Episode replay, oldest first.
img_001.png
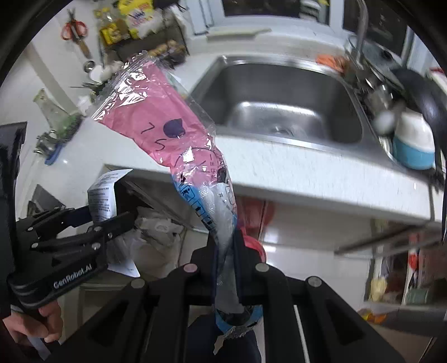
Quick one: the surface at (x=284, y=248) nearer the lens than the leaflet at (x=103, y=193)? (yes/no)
No.
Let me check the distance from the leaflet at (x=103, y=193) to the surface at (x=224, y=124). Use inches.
19.0
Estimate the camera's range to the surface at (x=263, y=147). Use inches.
10.3
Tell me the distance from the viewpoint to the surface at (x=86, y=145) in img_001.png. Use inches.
13.4
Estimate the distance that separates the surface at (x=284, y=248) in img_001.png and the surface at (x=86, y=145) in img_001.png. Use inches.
40.4
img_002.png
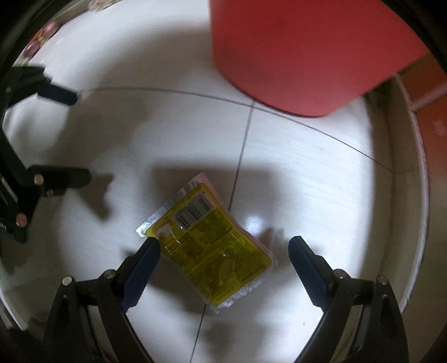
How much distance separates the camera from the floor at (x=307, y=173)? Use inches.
5.5
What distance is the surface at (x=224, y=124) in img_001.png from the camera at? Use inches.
21.2
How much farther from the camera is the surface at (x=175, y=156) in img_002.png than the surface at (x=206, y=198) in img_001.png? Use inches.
1.2
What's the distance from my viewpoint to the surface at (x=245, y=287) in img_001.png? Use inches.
2.7
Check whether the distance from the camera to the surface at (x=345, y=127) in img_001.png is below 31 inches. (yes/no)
Yes.
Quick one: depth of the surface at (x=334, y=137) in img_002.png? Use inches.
5.7
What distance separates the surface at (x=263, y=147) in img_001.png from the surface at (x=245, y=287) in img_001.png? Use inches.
9.0
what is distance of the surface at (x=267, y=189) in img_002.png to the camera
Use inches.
5.3
